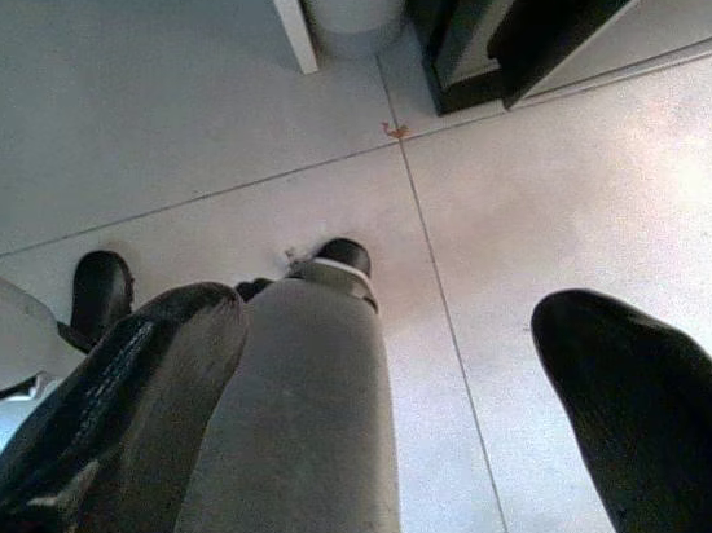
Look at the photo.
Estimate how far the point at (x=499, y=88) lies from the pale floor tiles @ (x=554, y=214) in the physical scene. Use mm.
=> 155 millimetres
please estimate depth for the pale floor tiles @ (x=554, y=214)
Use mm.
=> Roughly 601 millimetres from the viewpoint.
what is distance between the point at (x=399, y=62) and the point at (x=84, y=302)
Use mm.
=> Close to 454 millimetres.
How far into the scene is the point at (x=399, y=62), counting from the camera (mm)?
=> The depth is 599 millimetres.
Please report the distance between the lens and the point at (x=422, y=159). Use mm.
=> The point at (x=422, y=159) sits about 603 millimetres away.
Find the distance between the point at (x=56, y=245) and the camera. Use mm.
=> The point at (x=56, y=245) sits about 629 millimetres away.
